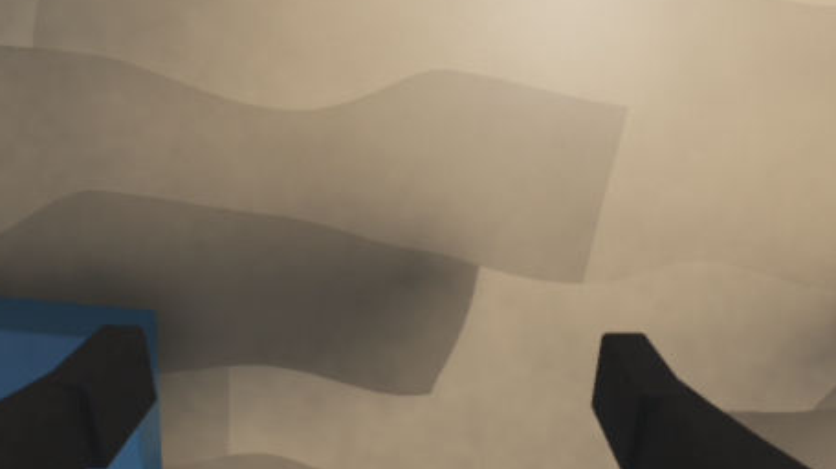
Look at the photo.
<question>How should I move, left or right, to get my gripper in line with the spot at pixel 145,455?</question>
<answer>left</answer>
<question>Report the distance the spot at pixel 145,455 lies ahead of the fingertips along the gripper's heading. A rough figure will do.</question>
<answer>0.06 m</answer>
